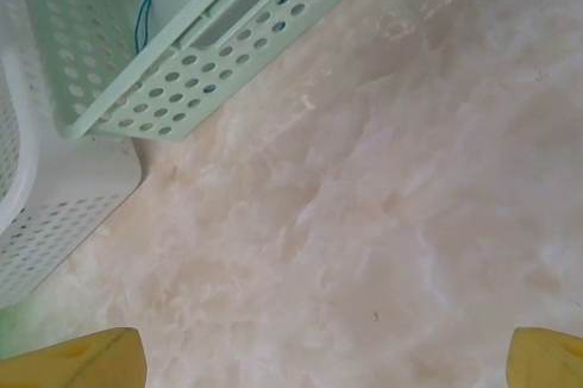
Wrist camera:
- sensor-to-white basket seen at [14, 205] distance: 9 inches
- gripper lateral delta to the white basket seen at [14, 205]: 6 inches to the left
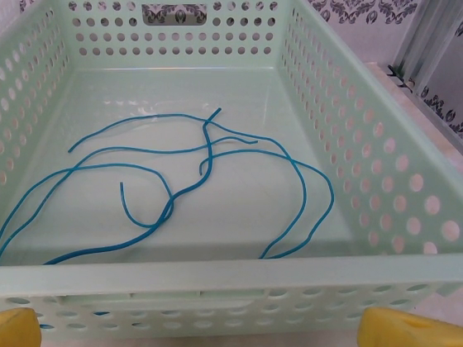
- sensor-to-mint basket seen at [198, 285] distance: 4 inches
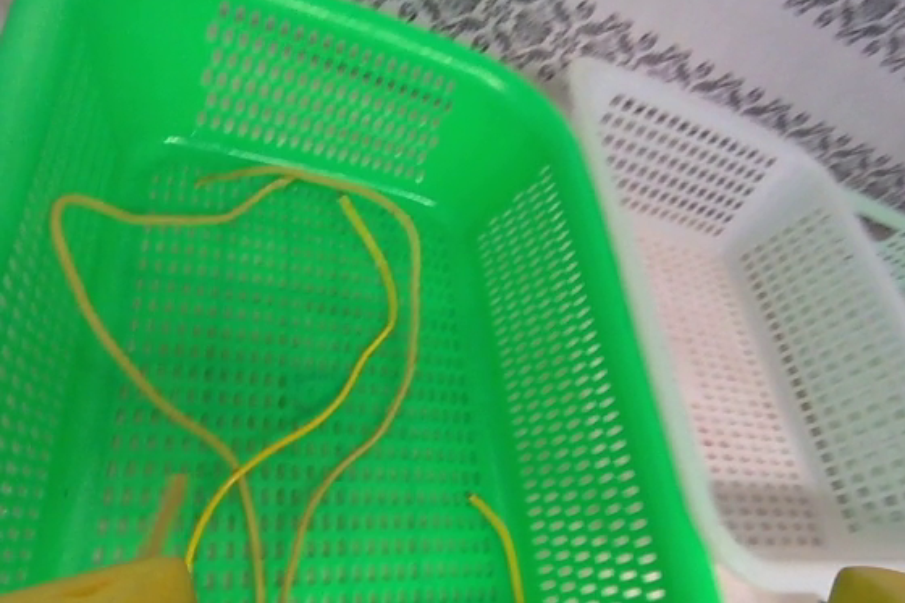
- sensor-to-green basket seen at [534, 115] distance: 15 inches
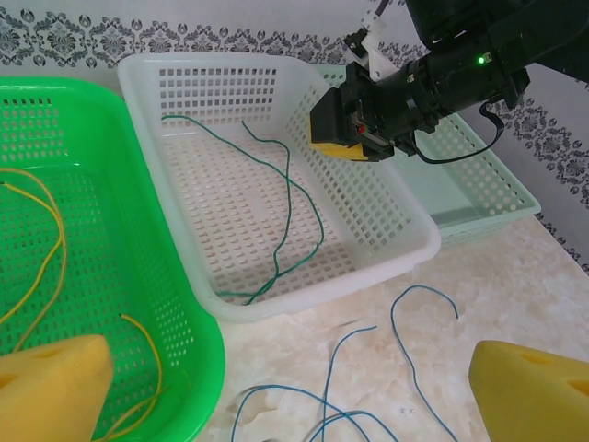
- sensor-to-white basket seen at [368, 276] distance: 13 inches
